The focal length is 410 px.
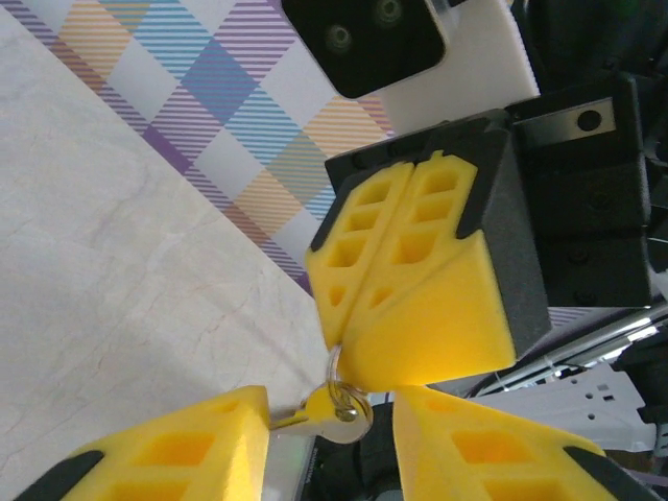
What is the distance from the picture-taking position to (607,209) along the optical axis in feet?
0.385

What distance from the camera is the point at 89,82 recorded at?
2.088 ft

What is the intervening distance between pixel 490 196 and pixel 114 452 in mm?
86

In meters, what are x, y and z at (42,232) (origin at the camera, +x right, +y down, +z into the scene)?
(-0.285, -0.020, 0.405)

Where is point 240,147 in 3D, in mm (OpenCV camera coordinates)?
(-137, -164, 644)

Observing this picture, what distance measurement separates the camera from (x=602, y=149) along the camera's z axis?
116mm

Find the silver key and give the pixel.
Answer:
(336, 420)

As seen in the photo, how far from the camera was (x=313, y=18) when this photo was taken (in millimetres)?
124

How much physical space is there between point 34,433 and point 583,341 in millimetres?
724

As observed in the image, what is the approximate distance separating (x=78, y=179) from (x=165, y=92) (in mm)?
222

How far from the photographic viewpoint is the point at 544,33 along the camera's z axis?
164mm

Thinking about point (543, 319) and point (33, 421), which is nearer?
point (543, 319)

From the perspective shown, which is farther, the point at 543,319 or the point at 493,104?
the point at 493,104

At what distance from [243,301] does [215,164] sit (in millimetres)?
246

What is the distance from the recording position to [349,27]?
0.407 feet

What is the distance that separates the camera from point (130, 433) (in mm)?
69

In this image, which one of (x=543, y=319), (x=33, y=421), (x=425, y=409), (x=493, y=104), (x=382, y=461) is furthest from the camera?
(x=382, y=461)

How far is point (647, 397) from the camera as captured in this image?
13.59 inches
